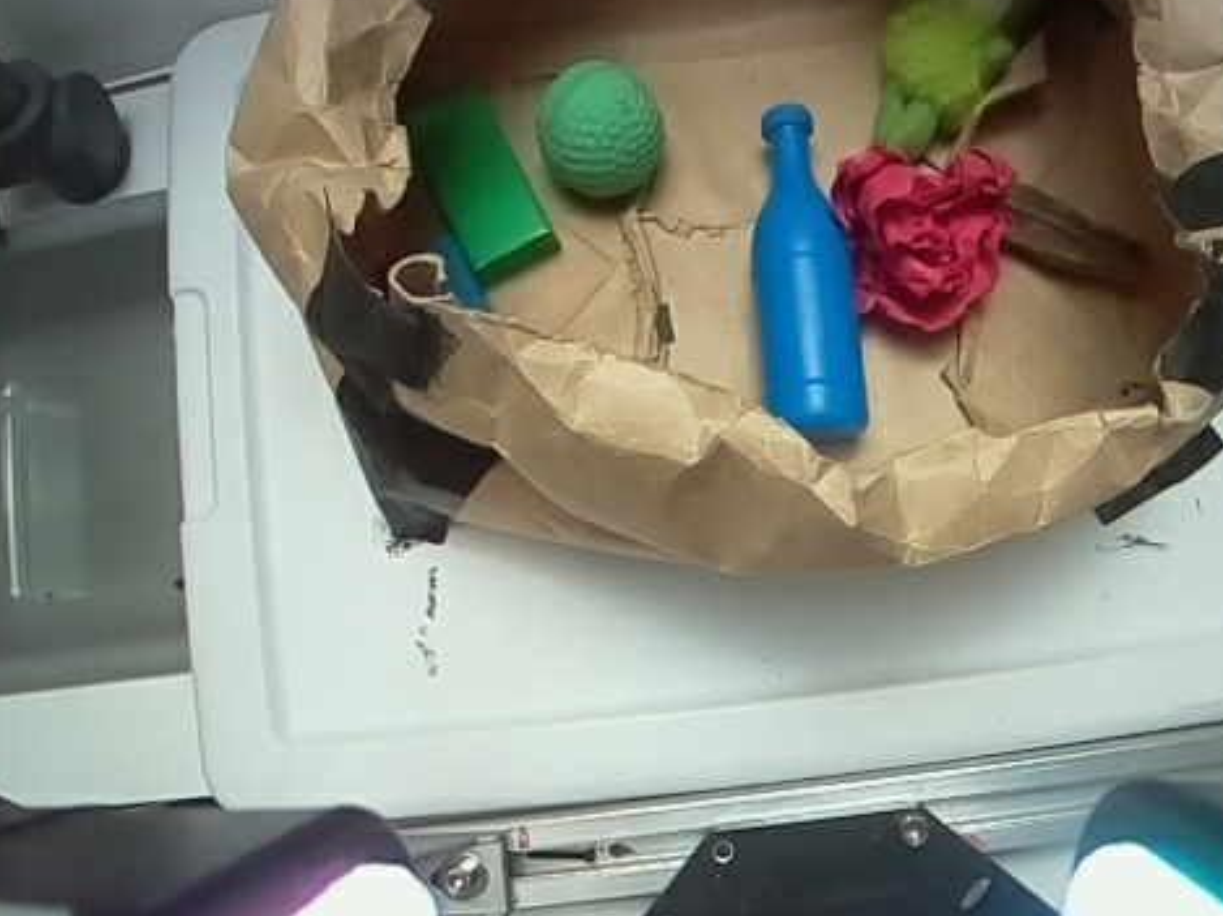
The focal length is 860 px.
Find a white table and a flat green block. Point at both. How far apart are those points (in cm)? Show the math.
White table: pixel (788, 661), depth: about 28.2 cm
Flat green block: pixel (481, 178), depth: about 28.4 cm
Difference in the image plane: about 19.1 cm
Depth difference = 28.4 - 28.2 = 0.2 cm
Straight-line distance = sqrt(difference in the image plane^2 + depth difference^2) = sqrt(19.1^2 + 0.2^2) = 19.1 cm
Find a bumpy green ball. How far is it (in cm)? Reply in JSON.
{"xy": [601, 129], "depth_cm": 26.8}
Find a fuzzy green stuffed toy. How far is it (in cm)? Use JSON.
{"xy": [937, 53], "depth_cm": 27.0}
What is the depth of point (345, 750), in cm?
28.4
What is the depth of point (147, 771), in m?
0.300
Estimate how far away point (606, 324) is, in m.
0.294
